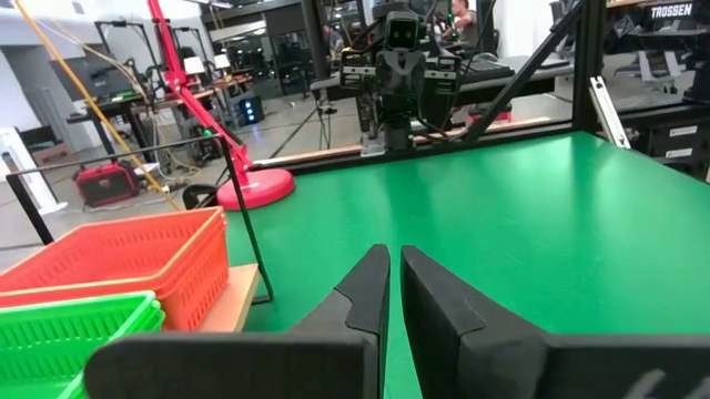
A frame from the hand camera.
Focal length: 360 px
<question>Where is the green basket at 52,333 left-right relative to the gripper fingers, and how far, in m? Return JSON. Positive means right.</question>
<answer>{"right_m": -0.205}</answer>
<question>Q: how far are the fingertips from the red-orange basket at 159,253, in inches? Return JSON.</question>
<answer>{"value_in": 12.1}</answer>
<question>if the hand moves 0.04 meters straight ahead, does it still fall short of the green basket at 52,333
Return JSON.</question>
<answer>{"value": true}</answer>
